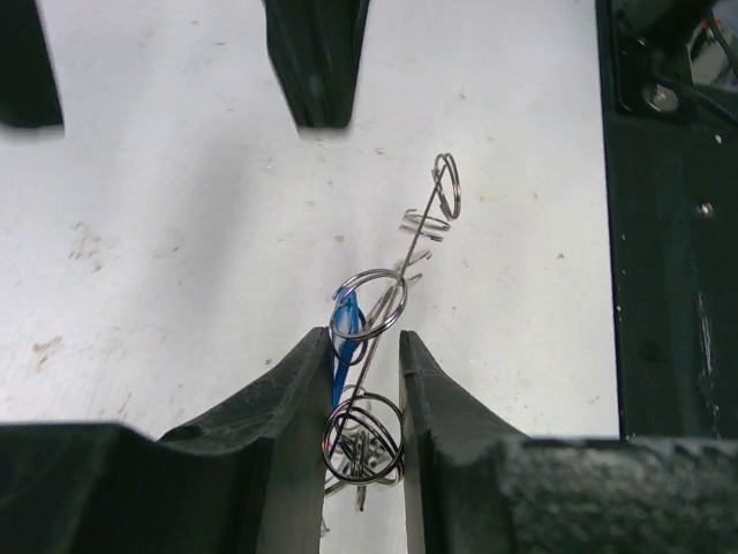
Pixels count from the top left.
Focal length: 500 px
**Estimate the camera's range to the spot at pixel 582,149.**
0.390 metres

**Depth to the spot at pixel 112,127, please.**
0.355 metres

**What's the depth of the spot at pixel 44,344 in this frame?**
0.294 metres

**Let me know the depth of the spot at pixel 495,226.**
0.354 metres

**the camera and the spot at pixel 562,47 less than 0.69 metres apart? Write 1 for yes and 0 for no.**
1

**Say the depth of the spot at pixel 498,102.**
0.400 metres

